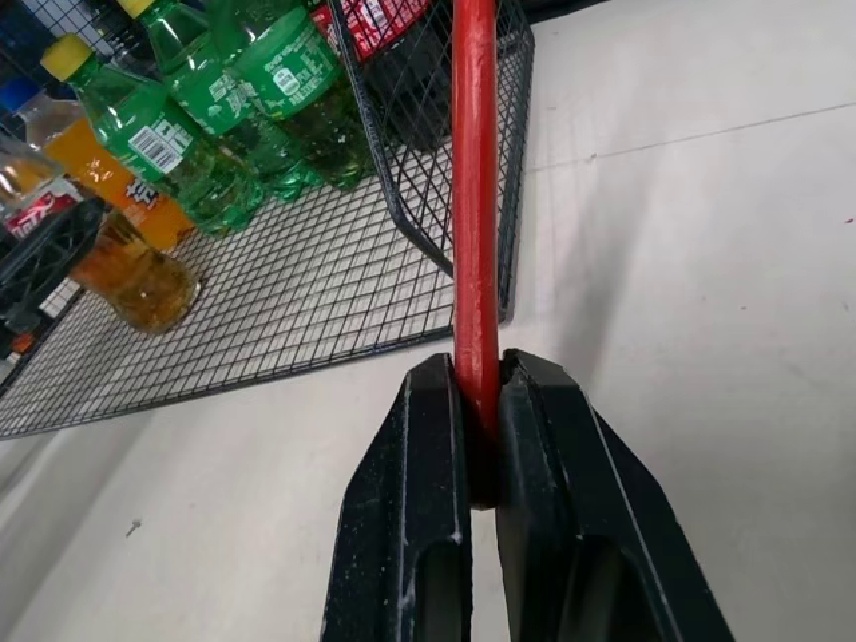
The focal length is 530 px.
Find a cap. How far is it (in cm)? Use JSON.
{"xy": [70, 52], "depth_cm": 31.7}
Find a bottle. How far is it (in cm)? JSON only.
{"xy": [135, 119], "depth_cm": 33.7}
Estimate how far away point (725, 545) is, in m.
0.121
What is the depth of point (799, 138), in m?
0.189
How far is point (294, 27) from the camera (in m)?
0.276
